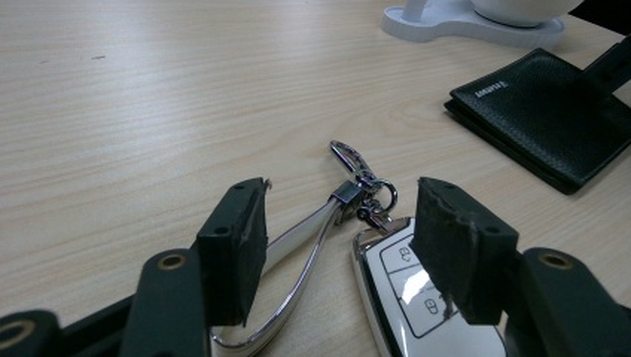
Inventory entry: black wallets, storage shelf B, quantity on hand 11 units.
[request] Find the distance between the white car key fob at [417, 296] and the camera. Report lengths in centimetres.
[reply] 11.6 cm
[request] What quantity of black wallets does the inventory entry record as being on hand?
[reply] 11 units
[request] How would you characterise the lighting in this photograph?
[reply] The lighting is moderate, with bright reflections on the glossy surfaces.
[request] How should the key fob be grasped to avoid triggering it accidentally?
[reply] By its edges, avoiding the buttons.
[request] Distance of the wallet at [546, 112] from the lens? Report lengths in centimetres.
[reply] 23.0 cm
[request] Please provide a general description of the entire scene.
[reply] A black two-fingered gripper is positioned above a light wood-grain tabletop, near a white key fob with a metal clip and a looped strap. A black wallet with a textured surface lies towards the right. Behind it, a rounded white object rests on a pale base.
